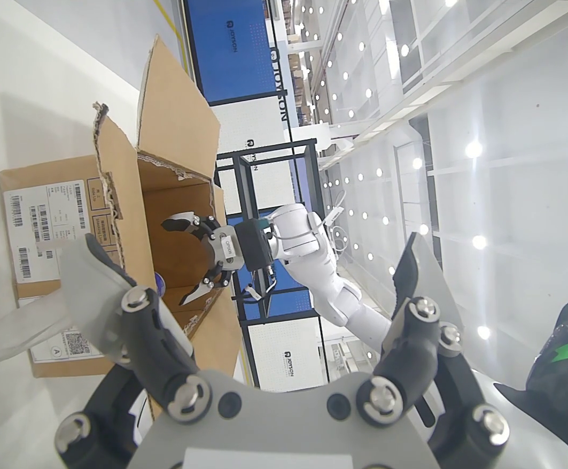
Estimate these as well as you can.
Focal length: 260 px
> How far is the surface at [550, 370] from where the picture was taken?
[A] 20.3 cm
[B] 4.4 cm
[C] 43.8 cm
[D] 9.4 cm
C
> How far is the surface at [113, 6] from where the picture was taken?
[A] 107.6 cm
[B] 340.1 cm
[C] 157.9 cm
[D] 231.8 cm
C
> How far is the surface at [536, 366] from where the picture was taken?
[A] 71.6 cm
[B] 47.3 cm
B
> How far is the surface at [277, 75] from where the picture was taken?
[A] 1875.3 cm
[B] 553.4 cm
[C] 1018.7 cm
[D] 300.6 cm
D
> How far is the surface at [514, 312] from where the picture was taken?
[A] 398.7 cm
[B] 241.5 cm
A
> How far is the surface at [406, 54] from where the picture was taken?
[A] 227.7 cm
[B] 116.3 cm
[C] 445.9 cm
C
